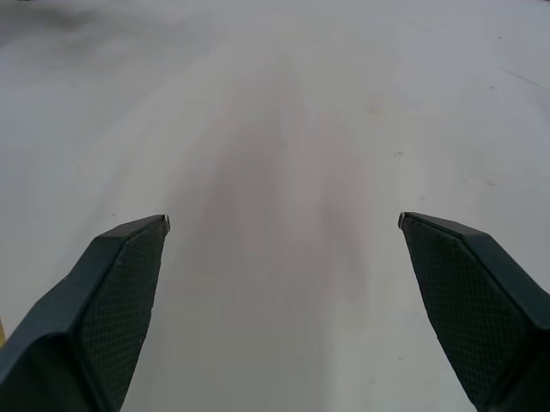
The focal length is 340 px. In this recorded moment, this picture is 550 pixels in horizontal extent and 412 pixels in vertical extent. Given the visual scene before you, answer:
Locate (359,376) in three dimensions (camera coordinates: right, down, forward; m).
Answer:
(0.035, 0.066, 0.130)

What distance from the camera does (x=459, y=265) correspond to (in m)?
0.072

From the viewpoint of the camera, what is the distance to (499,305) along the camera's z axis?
0.201 ft

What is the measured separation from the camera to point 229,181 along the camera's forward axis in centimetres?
19.9

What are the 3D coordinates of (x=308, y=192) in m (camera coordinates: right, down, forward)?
(0.022, -0.008, 0.197)

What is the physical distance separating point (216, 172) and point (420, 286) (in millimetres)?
140

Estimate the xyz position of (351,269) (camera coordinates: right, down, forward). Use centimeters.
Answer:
(3.9, 3.1, 16.5)

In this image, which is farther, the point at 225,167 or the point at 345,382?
the point at 225,167

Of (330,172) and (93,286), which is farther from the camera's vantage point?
(330,172)

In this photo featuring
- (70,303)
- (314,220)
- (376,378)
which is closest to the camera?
(70,303)

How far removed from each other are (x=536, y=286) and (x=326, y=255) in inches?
4.37

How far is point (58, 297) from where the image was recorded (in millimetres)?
59

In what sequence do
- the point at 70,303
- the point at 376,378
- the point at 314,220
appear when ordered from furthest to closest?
the point at 314,220 > the point at 376,378 > the point at 70,303

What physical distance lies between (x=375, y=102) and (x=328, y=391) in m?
0.212

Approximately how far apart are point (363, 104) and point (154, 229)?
0.216 m

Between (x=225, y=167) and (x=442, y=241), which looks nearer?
(x=442, y=241)

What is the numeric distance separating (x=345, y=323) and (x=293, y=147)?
0.390 feet

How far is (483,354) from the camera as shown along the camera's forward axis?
6.5cm

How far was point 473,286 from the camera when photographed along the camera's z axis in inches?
2.67

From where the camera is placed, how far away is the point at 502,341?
0.061 meters

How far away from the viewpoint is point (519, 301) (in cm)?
5.8

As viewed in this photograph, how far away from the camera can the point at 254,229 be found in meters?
0.176
